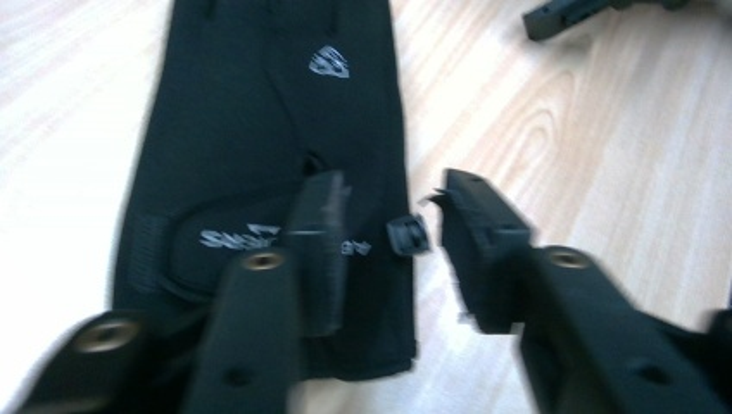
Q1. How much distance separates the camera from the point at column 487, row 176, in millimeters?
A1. The depth is 180 millimeters.

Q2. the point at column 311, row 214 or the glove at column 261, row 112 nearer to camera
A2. The point at column 311, row 214 is in front.

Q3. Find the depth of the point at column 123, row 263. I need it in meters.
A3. The point at column 123, row 263 sits about 0.125 meters away.

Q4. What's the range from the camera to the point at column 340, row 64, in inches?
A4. It's about 6.9 inches away.

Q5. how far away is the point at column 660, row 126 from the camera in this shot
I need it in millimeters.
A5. The depth is 218 millimeters.

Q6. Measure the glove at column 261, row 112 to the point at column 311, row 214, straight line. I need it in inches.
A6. Best guess: 3.6 inches.

